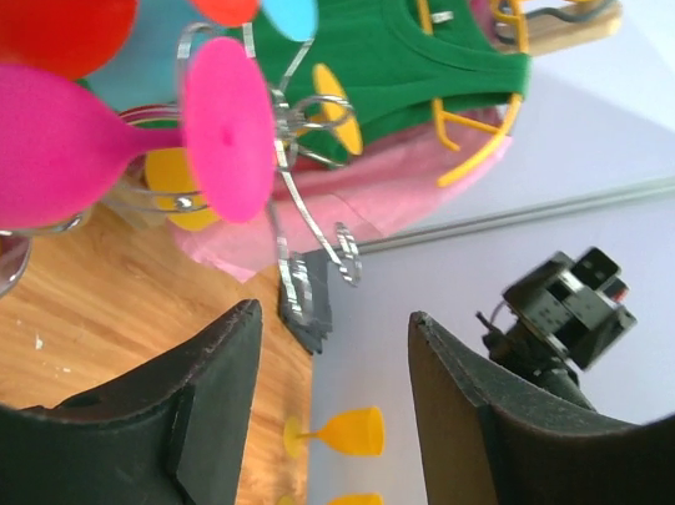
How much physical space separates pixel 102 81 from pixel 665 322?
37.93 inches

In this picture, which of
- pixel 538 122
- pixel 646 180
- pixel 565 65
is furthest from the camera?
pixel 646 180

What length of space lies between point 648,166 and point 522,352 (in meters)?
0.662

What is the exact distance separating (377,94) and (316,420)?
0.768 metres

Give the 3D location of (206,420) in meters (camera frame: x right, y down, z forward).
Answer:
(-0.024, 0.031, 0.089)

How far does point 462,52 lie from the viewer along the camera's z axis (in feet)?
1.465

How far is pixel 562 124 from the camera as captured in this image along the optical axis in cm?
89.9

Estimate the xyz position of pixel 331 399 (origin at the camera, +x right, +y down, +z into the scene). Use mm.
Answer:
(-14, 315, 1041)

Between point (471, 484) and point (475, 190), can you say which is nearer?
point (471, 484)

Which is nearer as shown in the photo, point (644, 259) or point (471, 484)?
point (471, 484)

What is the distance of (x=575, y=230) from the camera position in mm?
1036

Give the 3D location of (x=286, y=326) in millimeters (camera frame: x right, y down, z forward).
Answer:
(-102, 146, 967)

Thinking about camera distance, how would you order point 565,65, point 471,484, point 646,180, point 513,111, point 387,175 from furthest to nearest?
point 646,180
point 565,65
point 387,175
point 513,111
point 471,484

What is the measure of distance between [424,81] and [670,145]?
0.739 metres

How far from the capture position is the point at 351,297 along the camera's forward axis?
1157 mm

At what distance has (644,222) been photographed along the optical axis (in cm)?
98.3

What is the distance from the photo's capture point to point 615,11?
0.460 m

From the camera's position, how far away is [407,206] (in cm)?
44.0

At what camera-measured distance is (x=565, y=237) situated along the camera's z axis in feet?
3.403

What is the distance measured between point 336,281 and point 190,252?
2.441 feet

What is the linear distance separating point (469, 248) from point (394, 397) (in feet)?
1.232

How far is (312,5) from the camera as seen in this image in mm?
340

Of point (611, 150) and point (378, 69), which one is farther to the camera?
point (611, 150)
